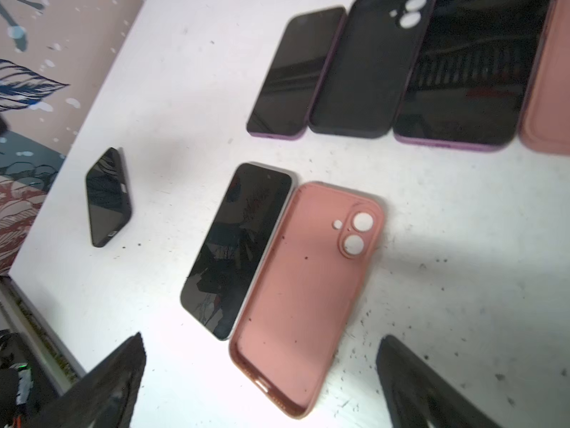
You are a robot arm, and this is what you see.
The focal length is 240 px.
Give the range difference of the spot at x=190, y=177 relative to the spot at x=459, y=253. Roughly is fine. Write numbers in words. Five inches
Depth reading at the spot at x=75, y=258? Roughly is fine. Write numbers in words. Thirteen inches
how far away is the spot at x=137, y=285 from the camera in this shot
Roughly is fine. Write numbers in words. Ten inches
By what amount is the spot at x=87, y=363 deeper than the spot at x=375, y=295? Roughly is fine. Write numbers in words. Three inches
What's the distance from my viewpoint to the spot at x=486, y=41? Roughly is fine. Write numbers in words. Seven inches
Give an estimate of the distance between the spot at x=375, y=295 and the spot at x=486, y=41. Roughly is fine. Write numbers in words. Seven inches
